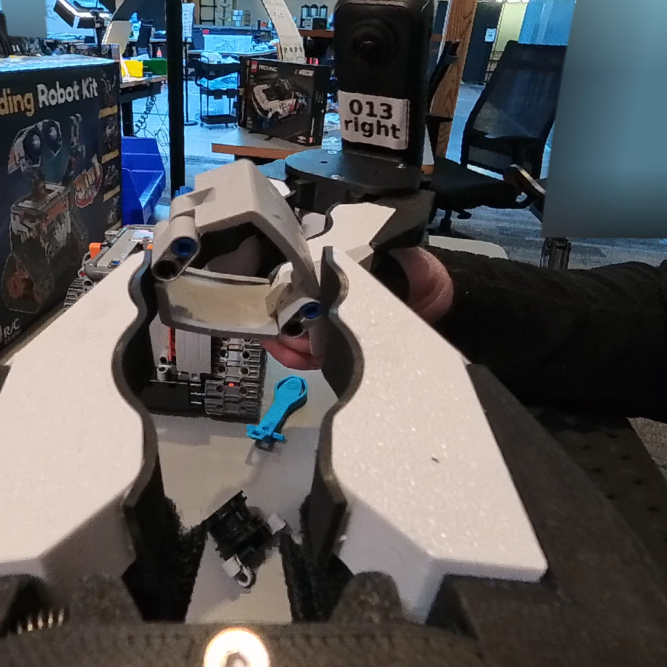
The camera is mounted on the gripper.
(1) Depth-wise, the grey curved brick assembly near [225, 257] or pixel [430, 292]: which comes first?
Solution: The grey curved brick assembly near [225, 257]
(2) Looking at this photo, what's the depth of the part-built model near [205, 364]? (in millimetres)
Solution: 341 mm
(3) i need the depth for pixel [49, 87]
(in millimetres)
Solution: 398 mm
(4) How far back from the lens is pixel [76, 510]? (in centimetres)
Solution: 6.4 cm
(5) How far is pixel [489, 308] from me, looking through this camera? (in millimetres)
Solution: 351 mm
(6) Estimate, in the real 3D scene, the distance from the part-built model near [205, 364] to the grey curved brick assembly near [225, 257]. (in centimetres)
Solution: 20.5 cm
